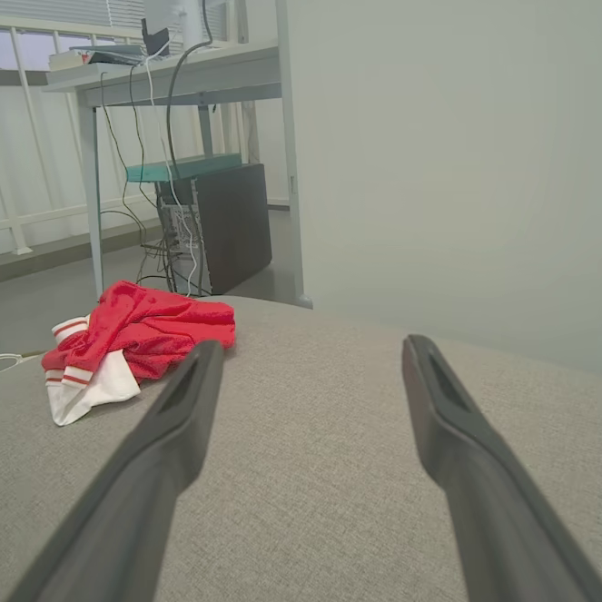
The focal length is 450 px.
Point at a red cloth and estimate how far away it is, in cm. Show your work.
Location: (147, 321)
Opposite edges: (75, 333), (234, 325)
Size in pixels = sqrt((234 - 75)^2 + (333 - 325)^2) = 159 px
Physical size: about 15.2 cm
Distance = focal length * physical size / size in pixels = 450 * 15.2 / 159 = 43.0 cm
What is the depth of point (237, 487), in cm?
30.0
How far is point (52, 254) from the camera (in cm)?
235.9
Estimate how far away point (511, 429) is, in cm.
33.5
